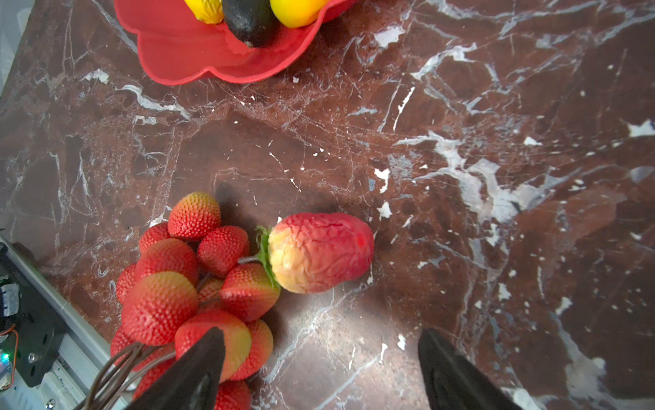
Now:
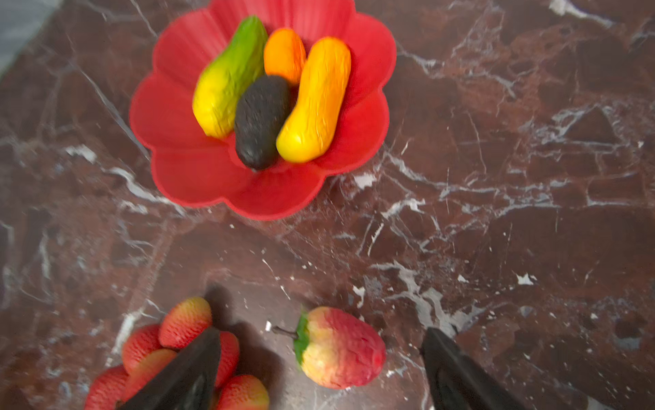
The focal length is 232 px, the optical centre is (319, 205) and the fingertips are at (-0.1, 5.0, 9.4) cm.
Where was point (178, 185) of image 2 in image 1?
[167, 69]
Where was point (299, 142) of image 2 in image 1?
out of view
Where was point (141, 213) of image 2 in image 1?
[151, 124]
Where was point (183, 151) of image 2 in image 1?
[173, 38]
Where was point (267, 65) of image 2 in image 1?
out of view
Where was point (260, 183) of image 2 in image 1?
[259, 62]
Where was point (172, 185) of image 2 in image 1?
[160, 69]
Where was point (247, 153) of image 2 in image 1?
[237, 17]
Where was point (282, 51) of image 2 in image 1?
out of view
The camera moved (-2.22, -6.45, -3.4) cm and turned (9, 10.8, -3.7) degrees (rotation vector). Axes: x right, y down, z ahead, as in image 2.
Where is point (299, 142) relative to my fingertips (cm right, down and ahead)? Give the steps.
Match in image 1: out of view, so can't triangulate
Estimated depth ≈ 21.0 cm
Right of the camera ≈ -1.8 cm
Down from the camera ≈ -5.4 cm
Offset = (right, down, depth) − fingertips = (-1.8, -5.4, 21.0) − (-0.1, 5.0, 9.4) = (-1.7, -10.4, 11.6) cm
Is that point where the fingertips would close? no
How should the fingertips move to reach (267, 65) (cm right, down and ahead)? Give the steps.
Match in image 1: out of view, so can't triangulate
Estimated depth ≈ 23.8 cm
Right of the camera ≈ -5.3 cm
Down from the camera ≈ -13.5 cm
Offset = (right, down, depth) − fingertips = (-5.3, -13.5, 23.8) − (-0.1, 5.0, 9.4) = (-5.2, -18.5, 14.4) cm
Is that point where the fingertips would close? no
